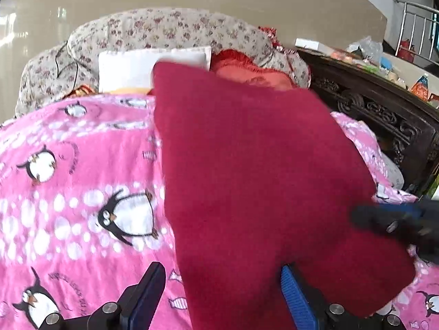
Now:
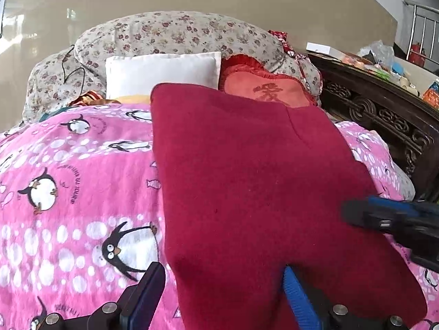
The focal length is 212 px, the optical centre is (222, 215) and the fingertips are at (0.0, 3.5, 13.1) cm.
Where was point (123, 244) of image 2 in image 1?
[119, 210]
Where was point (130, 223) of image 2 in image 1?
[126, 190]
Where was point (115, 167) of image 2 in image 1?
[113, 142]
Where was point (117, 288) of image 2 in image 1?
[112, 252]
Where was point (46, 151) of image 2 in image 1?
[44, 131]
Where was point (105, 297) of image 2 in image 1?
[100, 262]
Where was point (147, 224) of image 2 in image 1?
[143, 191]
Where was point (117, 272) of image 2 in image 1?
[112, 237]
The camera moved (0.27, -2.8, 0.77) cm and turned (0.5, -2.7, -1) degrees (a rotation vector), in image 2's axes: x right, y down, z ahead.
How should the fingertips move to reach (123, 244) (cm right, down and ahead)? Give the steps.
Match in image 1: (119, 210)
Lens distortion: too large to triangulate
Depth ≈ 16.1 cm
Right of the camera ≈ -8.2 cm
Down from the camera ≈ 2.4 cm
From the fingertips = (right, down, depth) - fingertips = (-8.2, 2.4, 16.1) - (0.0, 3.5, 13.1) = (-8.2, -1.1, 3.0) cm
Would closing now pinch that exact spot? no
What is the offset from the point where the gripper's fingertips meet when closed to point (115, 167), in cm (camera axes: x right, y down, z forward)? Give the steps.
Match in image 1: (113, 142)
Lens distortion: too large to triangulate
Depth ≈ 17.9 cm
Right of the camera ≈ -10.1 cm
Down from the camera ≈ -4.6 cm
From the fingertips = (right, down, depth) - fingertips = (-10.1, -4.6, 17.9) - (0.0, 3.5, 13.1) = (-10.1, -8.1, 4.8) cm
Would closing now pinch that exact spot? no
